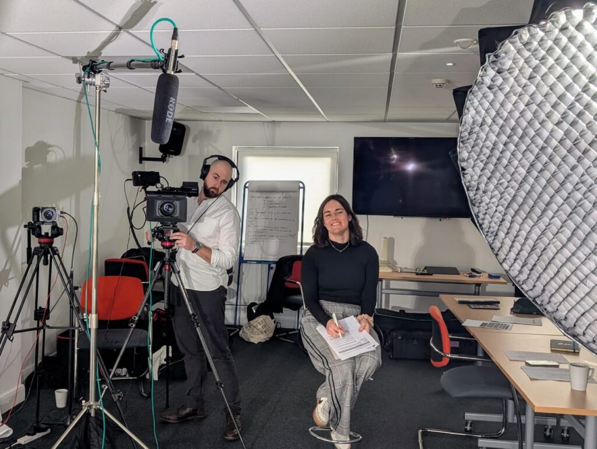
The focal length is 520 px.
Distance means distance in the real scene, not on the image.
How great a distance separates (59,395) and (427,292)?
3504 millimetres

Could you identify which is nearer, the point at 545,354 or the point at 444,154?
the point at 545,354

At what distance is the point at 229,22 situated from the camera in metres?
2.26

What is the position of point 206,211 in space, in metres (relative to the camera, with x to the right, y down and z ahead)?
(-0.53, -0.07, 3.05)

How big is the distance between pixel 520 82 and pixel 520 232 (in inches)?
2.6

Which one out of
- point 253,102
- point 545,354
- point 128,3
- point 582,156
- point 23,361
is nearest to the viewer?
point 582,156

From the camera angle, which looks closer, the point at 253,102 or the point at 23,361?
the point at 23,361

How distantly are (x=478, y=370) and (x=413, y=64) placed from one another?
5.90ft

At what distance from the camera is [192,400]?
10.5 feet

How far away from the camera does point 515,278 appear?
0.25 metres

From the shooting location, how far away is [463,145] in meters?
0.25

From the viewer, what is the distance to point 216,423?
10.5 feet

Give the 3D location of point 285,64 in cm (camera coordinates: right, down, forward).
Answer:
(-8, -93, 304)

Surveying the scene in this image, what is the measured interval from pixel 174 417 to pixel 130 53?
2.13 metres

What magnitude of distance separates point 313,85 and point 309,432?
7.47 ft

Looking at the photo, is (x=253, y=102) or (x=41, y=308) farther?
(x=253, y=102)

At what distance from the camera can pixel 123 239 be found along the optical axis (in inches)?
219

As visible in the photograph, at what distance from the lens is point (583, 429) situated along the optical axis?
2584mm

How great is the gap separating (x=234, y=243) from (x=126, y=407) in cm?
141

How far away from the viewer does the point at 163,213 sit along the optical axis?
2684 millimetres

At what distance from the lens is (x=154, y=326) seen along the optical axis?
4.22 m

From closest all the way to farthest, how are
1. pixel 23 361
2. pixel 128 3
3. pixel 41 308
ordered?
pixel 128 3 → pixel 41 308 → pixel 23 361

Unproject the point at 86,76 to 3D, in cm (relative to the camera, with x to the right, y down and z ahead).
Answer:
(-73, -51, 181)
